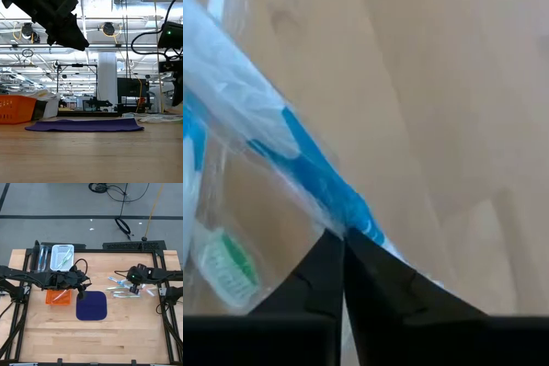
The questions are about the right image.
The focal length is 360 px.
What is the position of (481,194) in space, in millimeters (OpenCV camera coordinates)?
(56, 6, 186)

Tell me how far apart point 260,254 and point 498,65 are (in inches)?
5.97

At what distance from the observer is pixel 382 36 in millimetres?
165

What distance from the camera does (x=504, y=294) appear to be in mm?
190

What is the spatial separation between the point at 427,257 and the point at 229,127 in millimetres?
106

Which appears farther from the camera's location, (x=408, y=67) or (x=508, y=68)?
(x=508, y=68)

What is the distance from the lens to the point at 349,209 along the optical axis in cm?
10.6

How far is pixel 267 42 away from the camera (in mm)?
140

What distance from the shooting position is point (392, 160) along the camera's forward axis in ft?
0.540

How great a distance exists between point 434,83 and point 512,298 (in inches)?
4.50

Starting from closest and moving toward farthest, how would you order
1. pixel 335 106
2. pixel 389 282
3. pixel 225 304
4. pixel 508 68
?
pixel 389 282 → pixel 225 304 → pixel 335 106 → pixel 508 68

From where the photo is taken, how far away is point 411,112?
170 millimetres

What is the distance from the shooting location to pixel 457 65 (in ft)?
0.599

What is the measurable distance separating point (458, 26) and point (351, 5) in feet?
0.189

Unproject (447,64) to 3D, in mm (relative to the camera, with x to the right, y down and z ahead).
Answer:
(38, -58, 180)

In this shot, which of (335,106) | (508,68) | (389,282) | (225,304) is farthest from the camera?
(508,68)

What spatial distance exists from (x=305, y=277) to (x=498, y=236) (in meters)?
0.142

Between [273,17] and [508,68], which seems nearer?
[273,17]

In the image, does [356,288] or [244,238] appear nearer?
[356,288]

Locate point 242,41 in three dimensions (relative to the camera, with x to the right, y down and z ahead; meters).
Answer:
(-0.049, -0.057, 0.135)

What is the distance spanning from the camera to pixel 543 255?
0.203 m

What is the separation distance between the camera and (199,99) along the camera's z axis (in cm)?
12.4

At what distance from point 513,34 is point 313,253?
17.3cm
